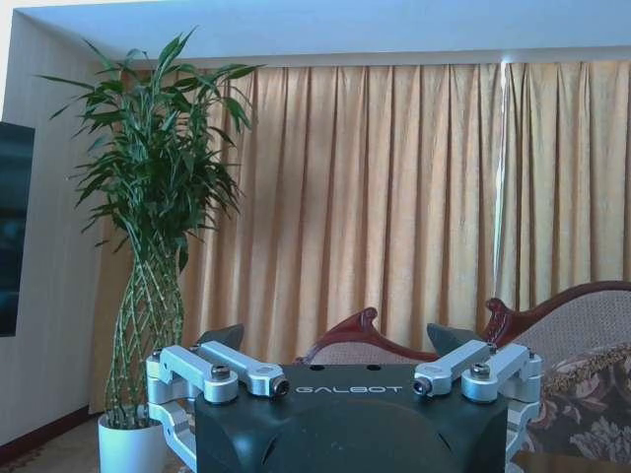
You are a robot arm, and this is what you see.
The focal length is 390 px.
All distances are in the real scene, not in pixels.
The direct distance between point 134,410 and point 32,450 works out to 0.83 m.
Relative to the camera, point 32,450 sits at a depth of 2.09 m.
Measured from the camera, point 332,299 is 2.39 m away.
Point 134,410 lies at roughly 1.80 m from the camera.
The camera sees point 422,308 at a depth of 2.30 m.
In this image, the depth of point 132,120 is roughly 1.73 m.
